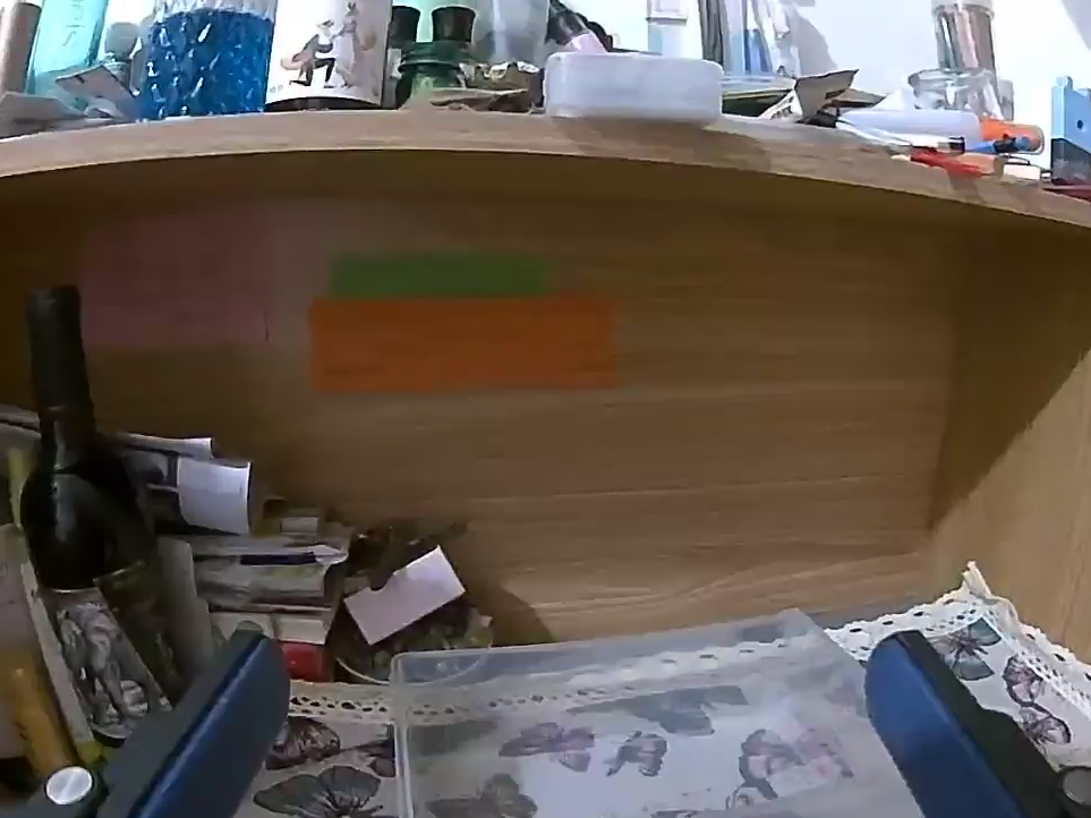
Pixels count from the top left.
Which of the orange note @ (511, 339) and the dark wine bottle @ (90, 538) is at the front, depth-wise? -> dark wine bottle
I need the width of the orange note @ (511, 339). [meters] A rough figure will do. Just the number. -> 0.06
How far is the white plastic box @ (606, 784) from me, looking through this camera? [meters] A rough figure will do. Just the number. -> 0.37
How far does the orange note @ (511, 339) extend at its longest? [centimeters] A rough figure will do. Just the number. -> 21
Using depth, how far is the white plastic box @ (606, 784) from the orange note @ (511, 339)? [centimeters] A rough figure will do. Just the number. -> 29
